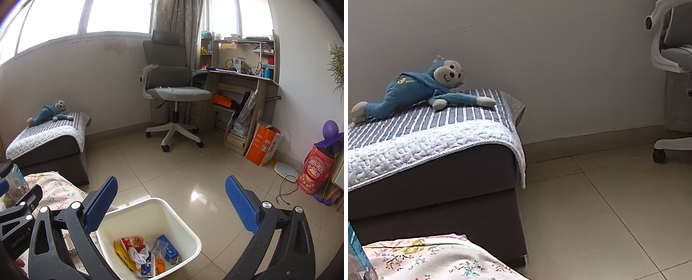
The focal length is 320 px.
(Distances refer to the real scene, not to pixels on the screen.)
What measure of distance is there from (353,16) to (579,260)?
1173mm

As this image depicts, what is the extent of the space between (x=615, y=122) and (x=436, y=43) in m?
0.82

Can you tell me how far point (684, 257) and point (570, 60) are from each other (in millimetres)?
855

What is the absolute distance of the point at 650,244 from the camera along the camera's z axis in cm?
78.3

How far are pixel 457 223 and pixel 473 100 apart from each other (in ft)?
1.03

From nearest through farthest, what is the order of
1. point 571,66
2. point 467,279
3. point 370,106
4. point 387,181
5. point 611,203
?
point 467,279, point 387,181, point 370,106, point 611,203, point 571,66

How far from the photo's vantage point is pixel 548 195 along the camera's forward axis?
43.32 inches

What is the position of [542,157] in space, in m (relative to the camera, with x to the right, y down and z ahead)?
(0.094, 0.076, 1.354)

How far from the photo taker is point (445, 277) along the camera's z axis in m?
0.43

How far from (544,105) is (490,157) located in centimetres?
70.2

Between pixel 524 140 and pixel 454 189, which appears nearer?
pixel 454 189

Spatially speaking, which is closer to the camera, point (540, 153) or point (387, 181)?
point (387, 181)

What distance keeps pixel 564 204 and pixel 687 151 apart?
0.67m

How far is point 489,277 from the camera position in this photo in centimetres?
44.6

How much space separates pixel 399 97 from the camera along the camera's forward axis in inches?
35.07

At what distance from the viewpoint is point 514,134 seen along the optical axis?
29.24 inches

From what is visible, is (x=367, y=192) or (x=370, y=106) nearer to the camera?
(x=367, y=192)

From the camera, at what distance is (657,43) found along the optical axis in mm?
1100

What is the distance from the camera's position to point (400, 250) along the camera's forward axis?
0.49 meters

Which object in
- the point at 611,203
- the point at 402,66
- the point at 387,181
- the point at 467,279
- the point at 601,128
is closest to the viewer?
the point at 467,279

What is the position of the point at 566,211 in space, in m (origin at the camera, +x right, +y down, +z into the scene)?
(0.146, 0.228, 0.993)

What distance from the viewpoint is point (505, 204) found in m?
0.69

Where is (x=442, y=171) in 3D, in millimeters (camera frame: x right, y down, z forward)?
(-157, 59, 628)
